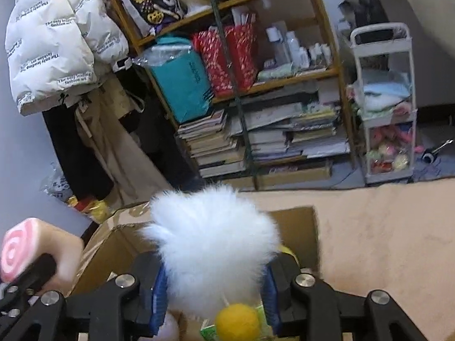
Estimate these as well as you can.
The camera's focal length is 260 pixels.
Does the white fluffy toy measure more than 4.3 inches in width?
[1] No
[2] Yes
1
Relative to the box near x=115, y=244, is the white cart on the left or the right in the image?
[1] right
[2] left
1
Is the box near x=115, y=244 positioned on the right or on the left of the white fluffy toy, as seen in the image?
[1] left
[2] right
1
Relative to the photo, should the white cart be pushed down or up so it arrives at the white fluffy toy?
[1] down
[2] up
1
